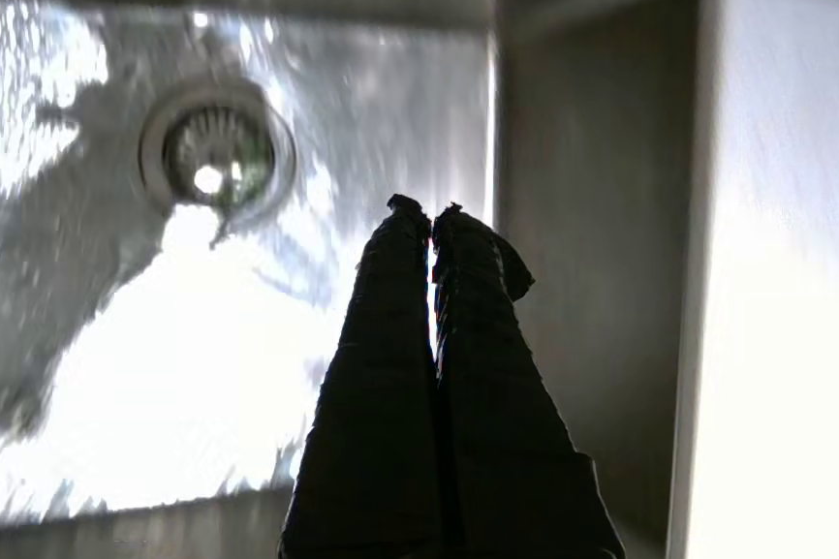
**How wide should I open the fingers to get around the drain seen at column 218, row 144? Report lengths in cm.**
I'd say 11.2 centimeters.

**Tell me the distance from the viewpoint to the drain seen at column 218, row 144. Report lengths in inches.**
The depth is 19.0 inches.

